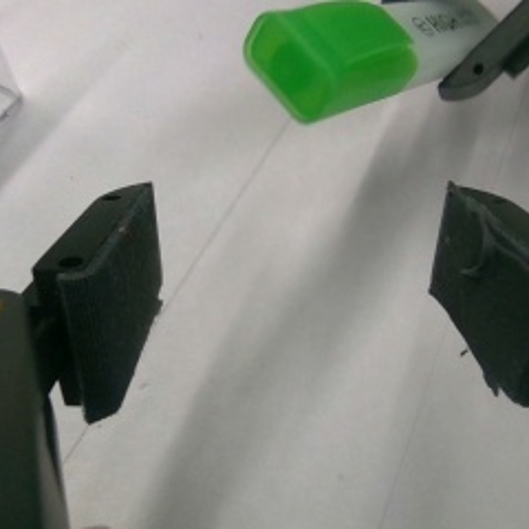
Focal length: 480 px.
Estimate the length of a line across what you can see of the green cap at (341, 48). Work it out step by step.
Actual span ≈ 3.7 cm
Edges: (261, 76), (401, 29)
Span in the image = √((401 − 261)² + (76 − 29)²) = 148 px
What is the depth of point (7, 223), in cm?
17.6
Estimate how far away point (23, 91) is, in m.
0.205
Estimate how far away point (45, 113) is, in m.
0.200
